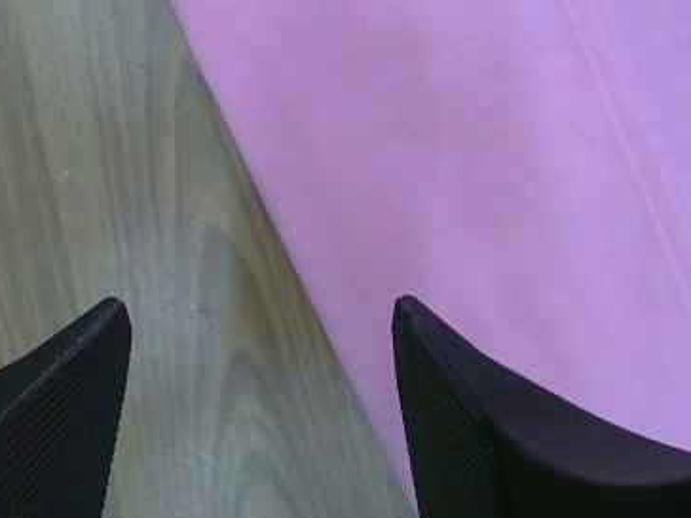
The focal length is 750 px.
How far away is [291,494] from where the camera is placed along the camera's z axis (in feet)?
0.708

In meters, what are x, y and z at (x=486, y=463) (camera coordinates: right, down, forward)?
(0.015, 0.022, 0.082)

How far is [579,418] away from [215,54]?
13.7 centimetres

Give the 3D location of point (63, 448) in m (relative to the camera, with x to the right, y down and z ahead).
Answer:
(-0.040, 0.027, 0.105)

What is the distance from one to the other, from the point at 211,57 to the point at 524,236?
9.4cm

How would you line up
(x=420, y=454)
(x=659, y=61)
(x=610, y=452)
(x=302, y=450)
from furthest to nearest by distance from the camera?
(x=302, y=450) → (x=659, y=61) → (x=420, y=454) → (x=610, y=452)

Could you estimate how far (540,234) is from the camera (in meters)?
0.200

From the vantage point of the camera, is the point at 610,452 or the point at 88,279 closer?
the point at 610,452

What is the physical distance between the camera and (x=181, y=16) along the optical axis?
188 mm

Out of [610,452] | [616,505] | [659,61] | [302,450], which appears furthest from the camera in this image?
[302,450]

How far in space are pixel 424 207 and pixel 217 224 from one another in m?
0.056

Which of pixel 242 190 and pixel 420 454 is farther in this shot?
pixel 242 190

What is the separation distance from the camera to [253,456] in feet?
0.702

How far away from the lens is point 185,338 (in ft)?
0.683

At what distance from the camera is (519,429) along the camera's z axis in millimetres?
85

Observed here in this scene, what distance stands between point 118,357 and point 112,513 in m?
0.101

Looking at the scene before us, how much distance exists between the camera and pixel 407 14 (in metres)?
0.189

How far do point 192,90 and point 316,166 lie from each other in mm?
39

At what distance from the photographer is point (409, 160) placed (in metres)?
0.196

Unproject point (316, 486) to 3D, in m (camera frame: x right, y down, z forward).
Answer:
(-0.009, 0.064, 0.215)

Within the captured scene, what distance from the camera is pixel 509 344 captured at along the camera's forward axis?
0.205 meters

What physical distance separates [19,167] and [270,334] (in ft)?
0.275

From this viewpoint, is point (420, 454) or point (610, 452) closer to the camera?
point (610, 452)
